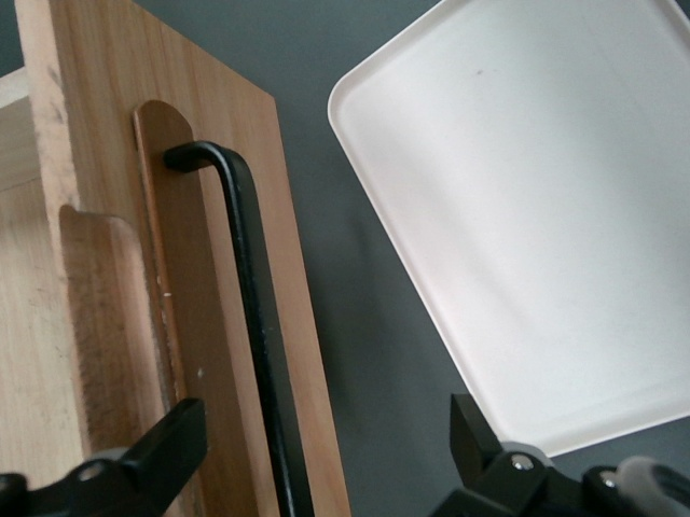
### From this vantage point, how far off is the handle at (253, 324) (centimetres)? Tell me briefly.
Measured from the camera, the handle at (253, 324) is 13.8 centimetres away.

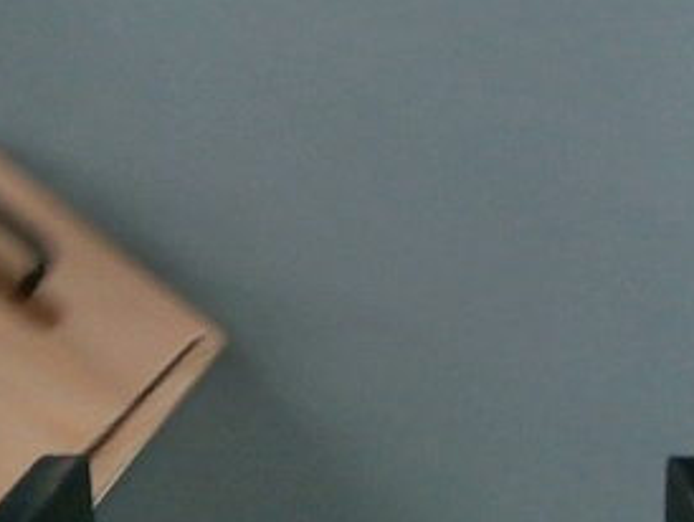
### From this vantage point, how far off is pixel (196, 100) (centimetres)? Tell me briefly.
Measured from the camera, pixel (196, 100) is 65.0 centimetres away.

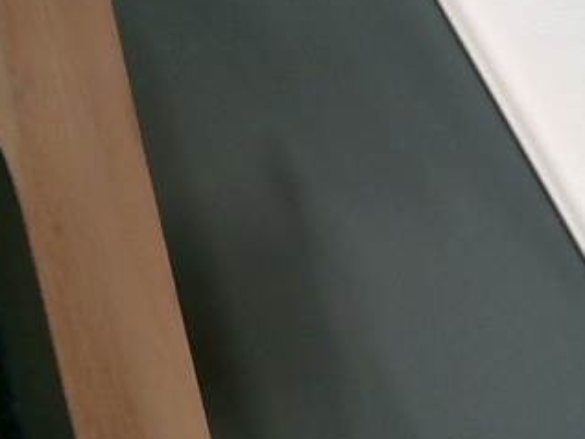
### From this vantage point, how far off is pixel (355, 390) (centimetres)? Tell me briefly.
Measured from the camera, pixel (355, 390) is 38.8 centimetres away.

